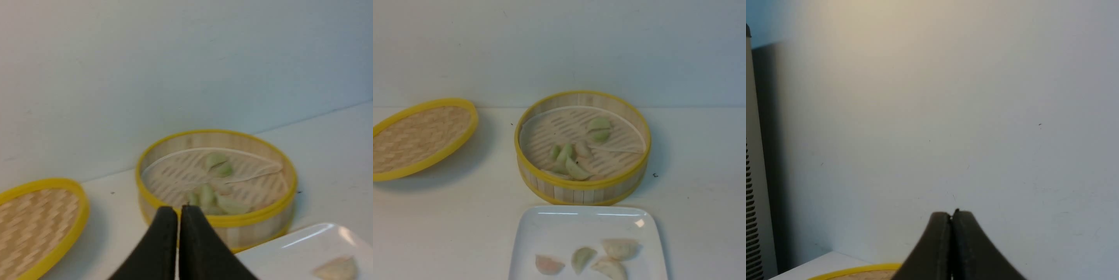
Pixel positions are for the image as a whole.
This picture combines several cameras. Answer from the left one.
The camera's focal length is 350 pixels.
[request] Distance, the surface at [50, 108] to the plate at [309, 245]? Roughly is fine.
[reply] Somewhere around 45 centimetres.
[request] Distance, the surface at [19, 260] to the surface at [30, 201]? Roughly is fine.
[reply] Somewhere around 12 centimetres.
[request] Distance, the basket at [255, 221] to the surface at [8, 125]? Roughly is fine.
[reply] Somewhere around 41 centimetres.
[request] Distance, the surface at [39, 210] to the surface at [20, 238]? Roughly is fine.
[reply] Somewhere around 5 centimetres.
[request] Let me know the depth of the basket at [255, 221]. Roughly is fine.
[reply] About 48 centimetres from the camera.
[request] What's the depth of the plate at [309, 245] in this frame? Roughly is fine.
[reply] 51 centimetres or so.
